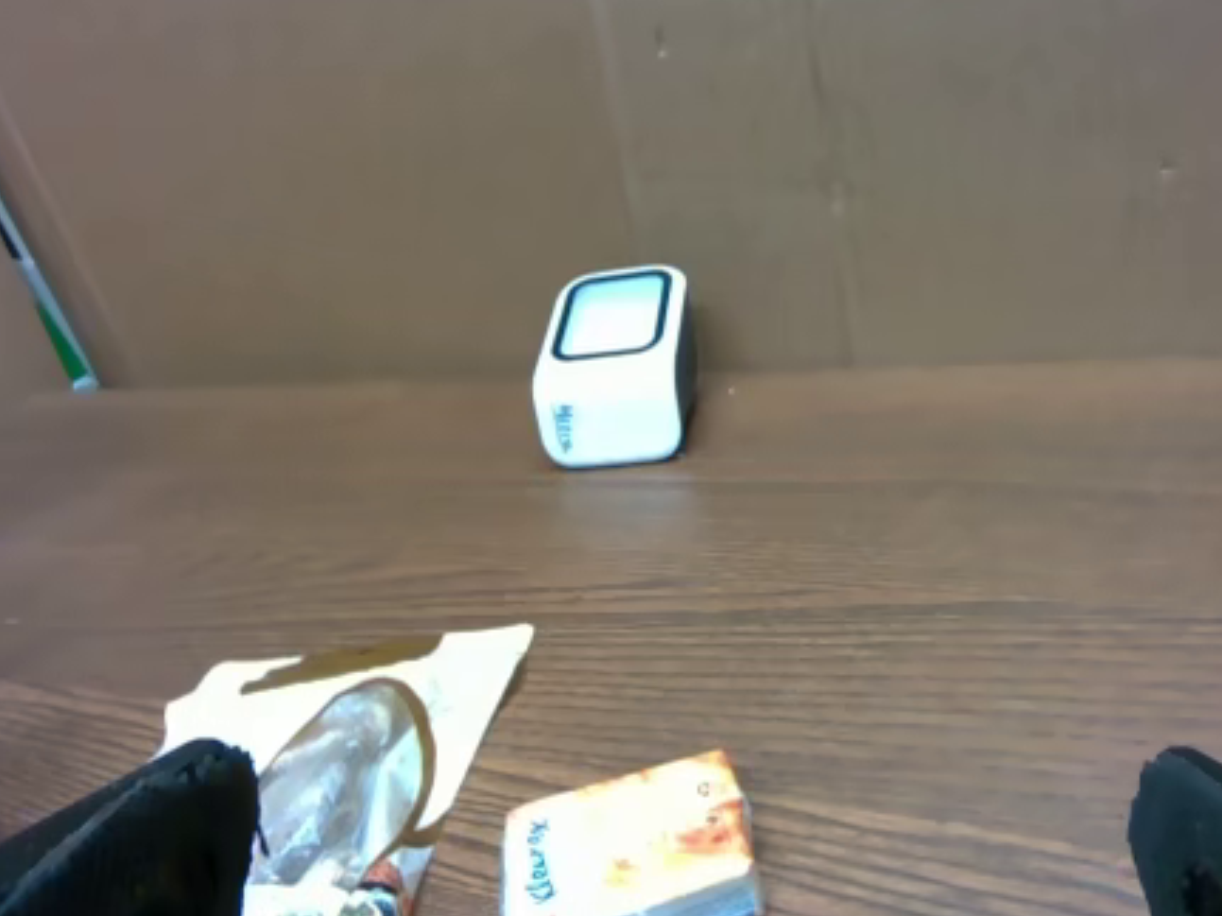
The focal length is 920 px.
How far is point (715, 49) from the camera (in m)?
0.58
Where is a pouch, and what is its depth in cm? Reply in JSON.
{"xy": [341, 769], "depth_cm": 36.4}
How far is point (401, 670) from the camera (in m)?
0.42
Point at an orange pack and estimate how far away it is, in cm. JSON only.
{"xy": [639, 855], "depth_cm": 28.0}
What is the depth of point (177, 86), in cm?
75.6
